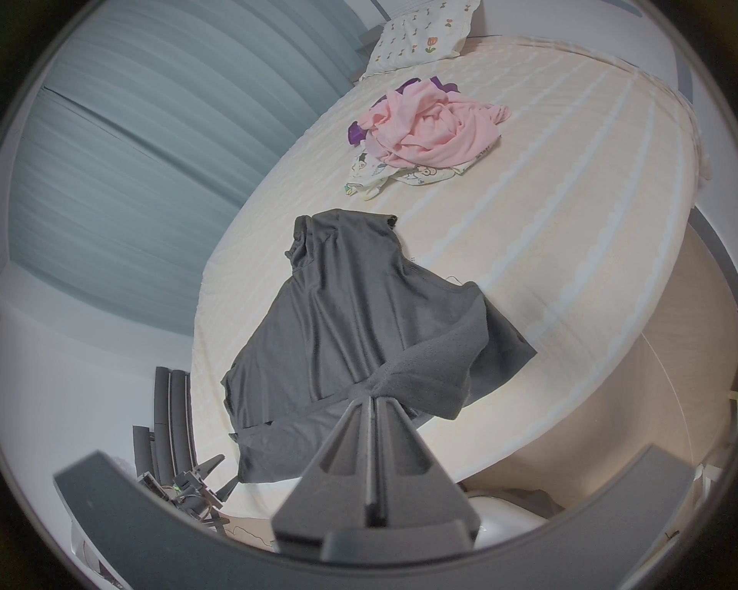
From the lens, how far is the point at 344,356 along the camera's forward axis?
0.889 ft

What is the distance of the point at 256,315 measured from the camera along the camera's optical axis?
46.5 cm

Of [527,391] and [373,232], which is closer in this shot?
[527,391]

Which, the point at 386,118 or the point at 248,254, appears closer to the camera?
the point at 386,118

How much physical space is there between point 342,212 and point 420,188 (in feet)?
0.492

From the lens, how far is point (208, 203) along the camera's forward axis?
1.155 meters

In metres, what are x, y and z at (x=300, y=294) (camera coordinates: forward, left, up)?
(0.374, 0.132, 0.003)

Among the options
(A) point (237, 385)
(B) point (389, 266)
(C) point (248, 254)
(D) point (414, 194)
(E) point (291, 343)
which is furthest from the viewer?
(C) point (248, 254)

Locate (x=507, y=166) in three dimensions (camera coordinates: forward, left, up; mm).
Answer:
(226, -206, 191)

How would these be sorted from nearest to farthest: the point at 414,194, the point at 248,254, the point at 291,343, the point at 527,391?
the point at 527,391 → the point at 414,194 → the point at 291,343 → the point at 248,254

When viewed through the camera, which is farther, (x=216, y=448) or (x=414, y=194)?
(x=216, y=448)

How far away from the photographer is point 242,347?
0.462 m

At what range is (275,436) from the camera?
295 mm

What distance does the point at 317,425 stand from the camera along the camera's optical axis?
257mm

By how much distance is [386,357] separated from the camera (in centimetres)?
23.7

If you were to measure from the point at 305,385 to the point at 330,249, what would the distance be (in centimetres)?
24.2

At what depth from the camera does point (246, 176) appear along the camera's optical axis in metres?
1.177

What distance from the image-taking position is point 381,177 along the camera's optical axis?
319 millimetres

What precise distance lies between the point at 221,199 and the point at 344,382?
164.4 cm

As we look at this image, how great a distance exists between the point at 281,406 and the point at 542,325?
0.404 meters

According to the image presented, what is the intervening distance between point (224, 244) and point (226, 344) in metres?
0.752

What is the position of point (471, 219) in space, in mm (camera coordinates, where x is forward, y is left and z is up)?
(239, -138, 102)

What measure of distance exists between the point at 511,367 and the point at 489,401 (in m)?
0.041
